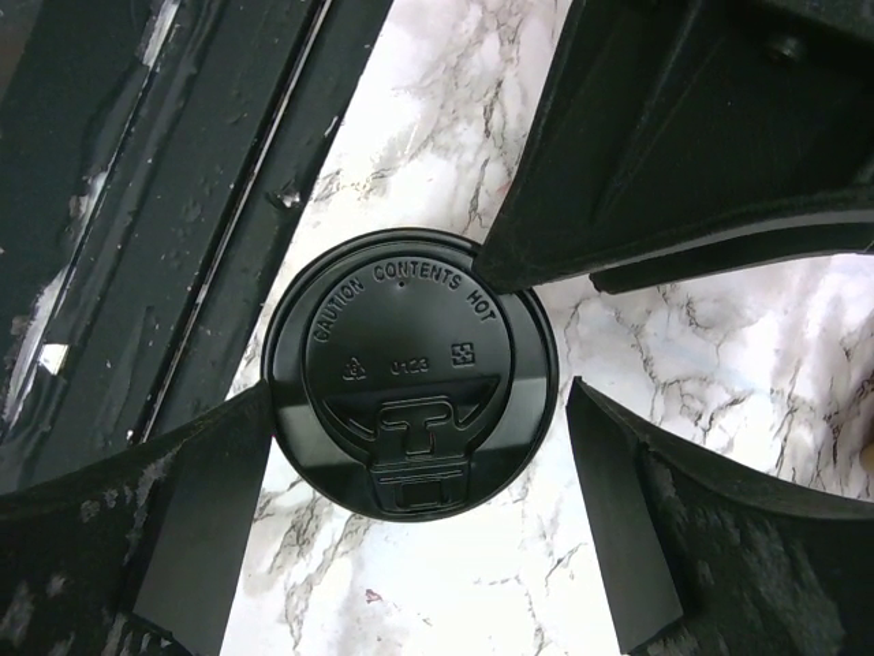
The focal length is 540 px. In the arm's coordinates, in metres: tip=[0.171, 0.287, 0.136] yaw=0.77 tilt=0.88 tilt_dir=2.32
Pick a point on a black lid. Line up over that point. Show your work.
Black lid: at (414, 379)
Going straight down, the gripper lands at: (418, 401)
Gap right in the picture: about -0.002 m
Gap up in the picture: about 0.007 m
Picture right, in the arm's axes = (cos(yaw), sin(yaw)) = (cos(0.77), sin(0.77)) = (0.718, 0.696)
Picture up, in the arm's axes = (-sin(yaw), cos(yaw)) = (-0.696, 0.718)
Move = gap right * picture right + gap up * picture up = -0.002 * (0.718, 0.696) + 0.007 * (-0.696, 0.718) = (-0.006, 0.004) m
Goal = tip + move = (0.171, 0.287) + (-0.006, 0.004) = (0.165, 0.291) m
Distance to move = sqrt((-0.006)^2 + 0.004^2) = 0.007 m
Already lined up (within 0.02 m)? 0.007 < 0.02, so yes
